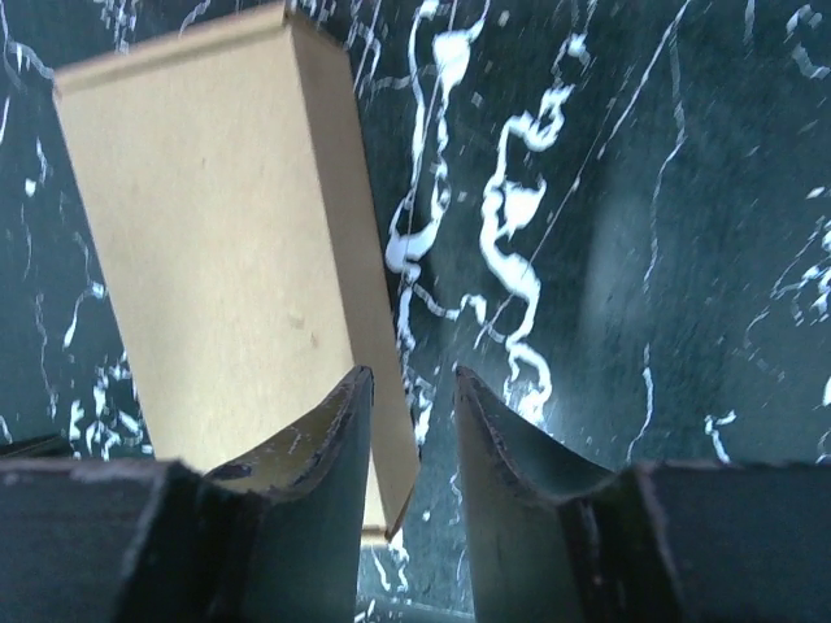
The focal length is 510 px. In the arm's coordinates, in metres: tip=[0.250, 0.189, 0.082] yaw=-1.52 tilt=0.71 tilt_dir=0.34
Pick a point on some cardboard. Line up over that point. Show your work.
Cardboard: pixel (214, 143)
Going straight down, the gripper lands at: (455, 331)
Gap right in the picture: about -0.069 m
Gap up in the picture: about 0.072 m
Picture right, in the arm's axes = (cos(yaw), sin(yaw)) = (cos(-1.52), sin(-1.52)) = (0.051, -0.999)
Picture up, in the arm's axes = (-sin(yaw), cos(yaw)) = (0.999, 0.051)
Move = gap right * picture right + gap up * picture up = -0.069 * (0.051, -0.999) + 0.072 * (0.999, 0.051) = (0.068, 0.073) m
Target = tip + move = (0.250, 0.189) + (0.068, 0.073) = (0.318, 0.262) m
Distance to move = sqrt(0.068^2 + 0.073^2) = 0.100 m
Already lined up (within 0.02 m)? 0.100 >= 0.02, so no
